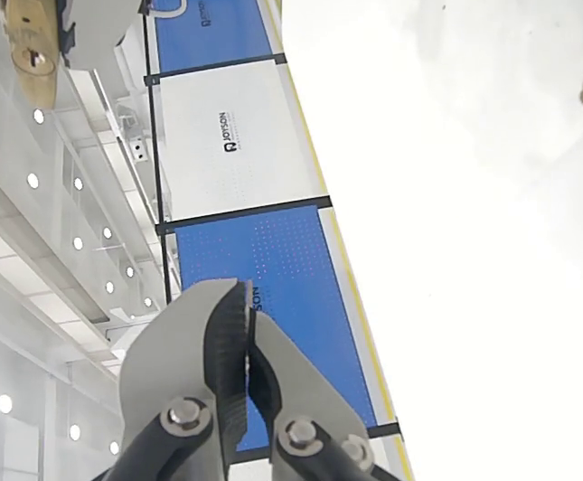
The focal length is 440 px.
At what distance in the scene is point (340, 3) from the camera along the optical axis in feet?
1.497

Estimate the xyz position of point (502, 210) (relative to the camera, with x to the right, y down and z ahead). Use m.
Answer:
(0.111, -0.016, 0.241)

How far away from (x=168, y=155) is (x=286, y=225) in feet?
3.200

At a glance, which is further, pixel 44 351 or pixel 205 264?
pixel 44 351

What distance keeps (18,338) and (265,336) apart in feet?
19.456

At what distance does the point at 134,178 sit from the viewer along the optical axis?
18.611ft

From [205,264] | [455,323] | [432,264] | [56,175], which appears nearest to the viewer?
[455,323]

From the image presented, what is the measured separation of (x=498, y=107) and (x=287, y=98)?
10.765 ft

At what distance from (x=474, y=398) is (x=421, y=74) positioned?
21.9 cm

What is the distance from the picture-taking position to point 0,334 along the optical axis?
4.662 m

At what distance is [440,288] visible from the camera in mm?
318

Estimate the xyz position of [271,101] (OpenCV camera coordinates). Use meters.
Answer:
(-0.149, -0.992, 3.344)

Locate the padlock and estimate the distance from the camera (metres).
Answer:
[30, 38], 0.114 metres

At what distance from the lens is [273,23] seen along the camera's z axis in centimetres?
382.1

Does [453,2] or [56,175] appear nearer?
[453,2]

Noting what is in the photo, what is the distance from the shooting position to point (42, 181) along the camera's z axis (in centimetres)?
555.1

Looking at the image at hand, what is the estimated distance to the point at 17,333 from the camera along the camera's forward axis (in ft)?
16.153

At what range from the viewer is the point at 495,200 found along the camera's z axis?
0.805 ft
